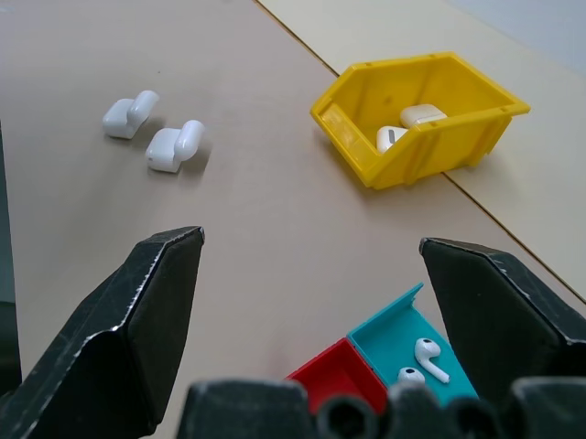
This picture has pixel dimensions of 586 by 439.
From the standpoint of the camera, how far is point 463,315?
8.1 centimetres

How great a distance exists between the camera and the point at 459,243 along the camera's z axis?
9.0cm

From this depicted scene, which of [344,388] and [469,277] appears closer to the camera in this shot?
[469,277]

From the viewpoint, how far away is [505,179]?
34.9 cm

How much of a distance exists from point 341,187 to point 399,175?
0.173 ft

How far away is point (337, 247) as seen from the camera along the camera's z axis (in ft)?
0.93

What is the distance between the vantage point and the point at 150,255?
71 mm

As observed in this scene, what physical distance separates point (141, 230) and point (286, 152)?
15.5 centimetres

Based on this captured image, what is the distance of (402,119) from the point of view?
1.306 ft

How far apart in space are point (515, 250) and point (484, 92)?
165mm

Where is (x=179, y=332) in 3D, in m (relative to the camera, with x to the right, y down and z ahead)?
(-0.024, 0.025, 0.079)

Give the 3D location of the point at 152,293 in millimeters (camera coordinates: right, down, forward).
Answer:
(-24, 13, 64)

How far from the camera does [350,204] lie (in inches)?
12.50

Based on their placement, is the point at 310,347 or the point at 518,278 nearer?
the point at 518,278

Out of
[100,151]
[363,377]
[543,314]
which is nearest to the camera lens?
[543,314]

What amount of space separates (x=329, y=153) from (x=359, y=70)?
0.275 feet

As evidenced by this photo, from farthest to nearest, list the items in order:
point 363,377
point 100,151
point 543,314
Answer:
1. point 100,151
2. point 363,377
3. point 543,314

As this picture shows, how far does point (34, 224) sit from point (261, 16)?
0.47 m

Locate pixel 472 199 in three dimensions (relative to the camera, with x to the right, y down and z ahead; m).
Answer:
(0.172, -0.019, 0.337)

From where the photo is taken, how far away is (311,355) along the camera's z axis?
0.734ft

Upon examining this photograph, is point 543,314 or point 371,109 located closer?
point 543,314

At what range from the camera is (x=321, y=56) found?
0.50 meters

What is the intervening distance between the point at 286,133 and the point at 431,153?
0.474 ft
